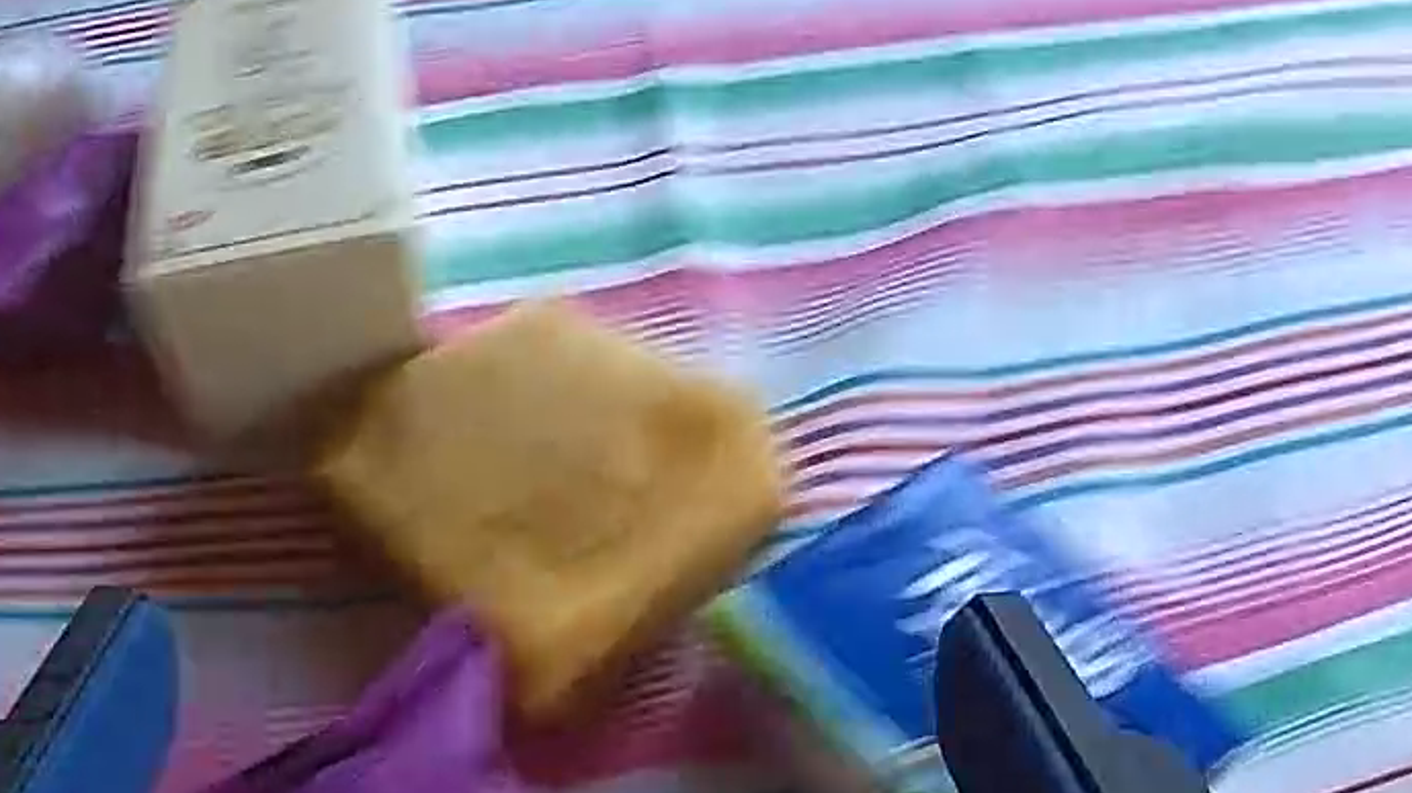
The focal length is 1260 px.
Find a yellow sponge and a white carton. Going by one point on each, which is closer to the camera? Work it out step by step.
Yellow sponge: at (544, 476), depth ≈ 19.8 cm
White carton: at (271, 216), depth ≈ 22.3 cm
Compare the depths: 19.8 < 22.3
Closer to the camera: yellow sponge
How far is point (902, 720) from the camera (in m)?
0.165
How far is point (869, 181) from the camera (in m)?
0.282
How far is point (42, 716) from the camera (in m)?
0.090
